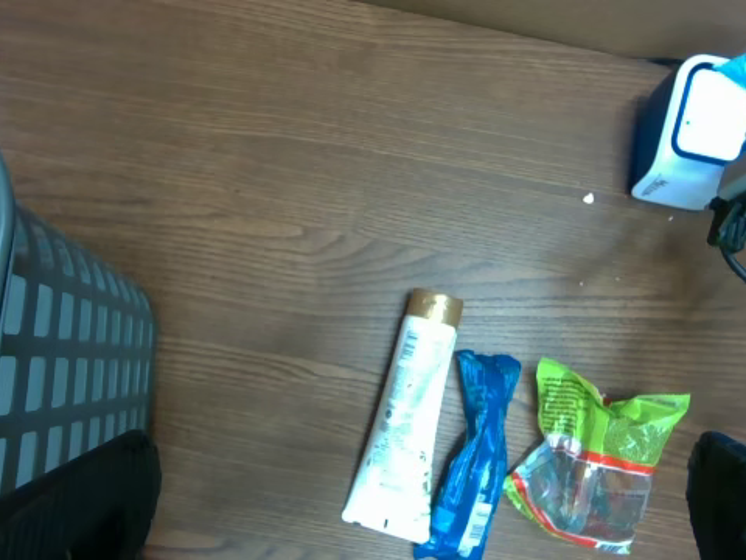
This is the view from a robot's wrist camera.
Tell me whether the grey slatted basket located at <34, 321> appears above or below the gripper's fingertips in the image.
above
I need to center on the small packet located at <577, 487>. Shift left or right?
right
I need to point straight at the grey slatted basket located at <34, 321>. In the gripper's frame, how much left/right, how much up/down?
18.6 centimetres left / 5.3 centimetres down
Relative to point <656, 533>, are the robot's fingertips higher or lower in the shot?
higher
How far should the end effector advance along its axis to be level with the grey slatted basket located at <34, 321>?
14.0 centimetres
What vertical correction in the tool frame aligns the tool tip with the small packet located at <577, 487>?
26.7 centimetres down
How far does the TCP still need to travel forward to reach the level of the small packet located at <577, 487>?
23.1 centimetres
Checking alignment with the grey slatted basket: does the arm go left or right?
left
